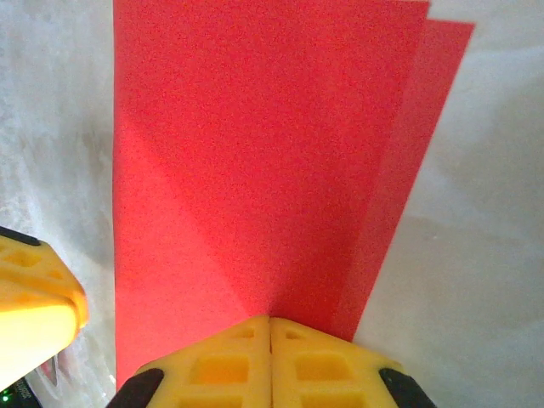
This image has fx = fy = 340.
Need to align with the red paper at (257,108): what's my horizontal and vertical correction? The offset is 0.4 cm left and 5.9 cm up.
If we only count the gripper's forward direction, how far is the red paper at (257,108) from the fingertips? Something like 1.6 cm.
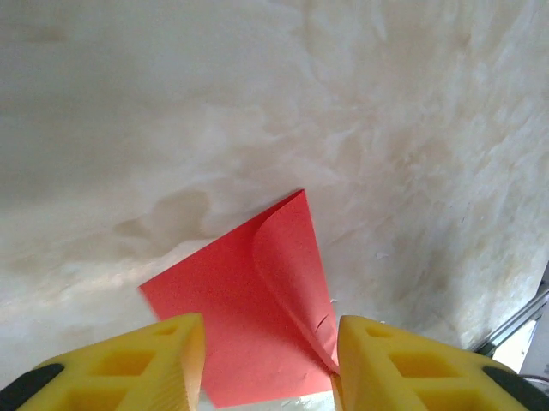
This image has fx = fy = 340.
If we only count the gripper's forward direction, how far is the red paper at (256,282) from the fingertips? Something like 7.6 cm.
